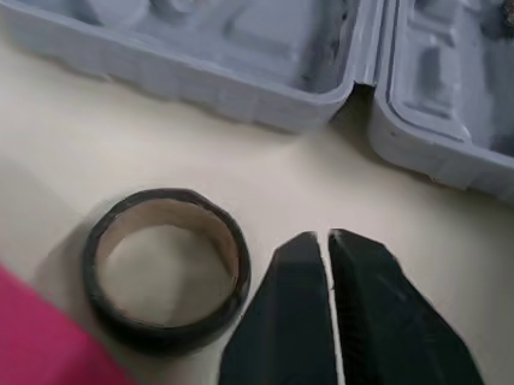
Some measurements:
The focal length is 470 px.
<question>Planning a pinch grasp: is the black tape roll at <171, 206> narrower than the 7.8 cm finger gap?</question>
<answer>yes</answer>
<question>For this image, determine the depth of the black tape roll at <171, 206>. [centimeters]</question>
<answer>13.2 cm</answer>
